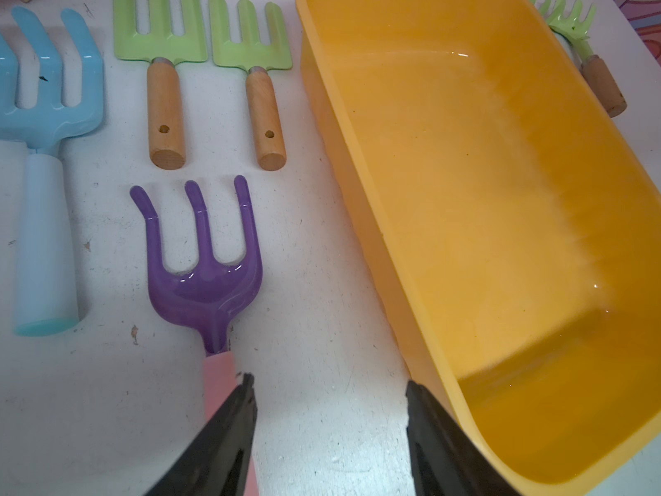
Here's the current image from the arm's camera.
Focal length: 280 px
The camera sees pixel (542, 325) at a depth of 239 mm.
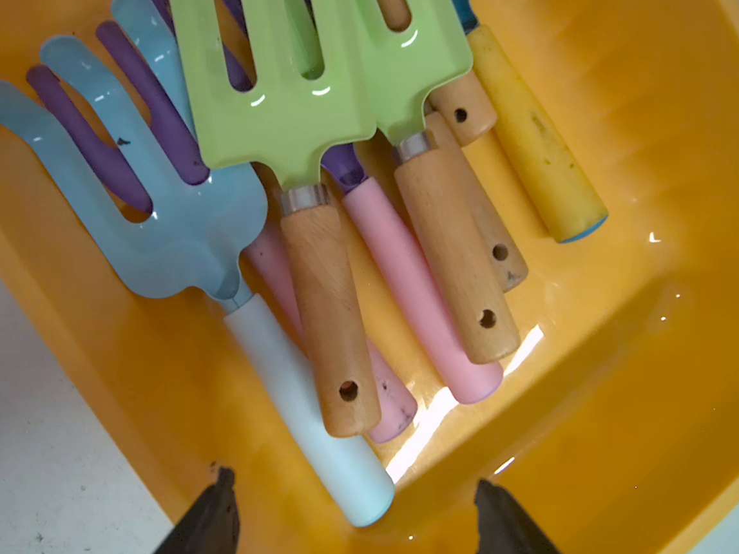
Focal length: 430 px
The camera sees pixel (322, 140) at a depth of 168 mm.
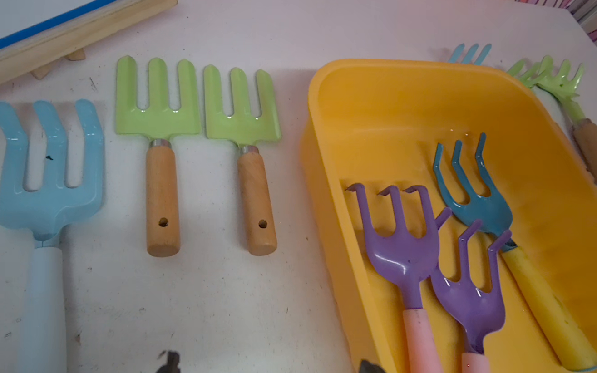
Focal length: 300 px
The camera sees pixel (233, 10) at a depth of 358 mm.
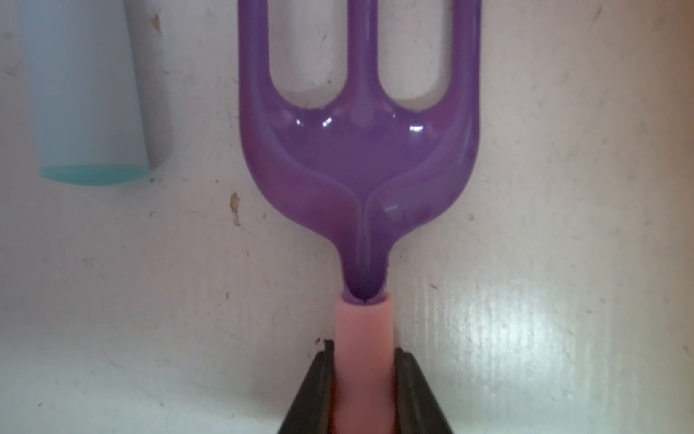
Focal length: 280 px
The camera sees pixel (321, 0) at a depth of 88 mm.
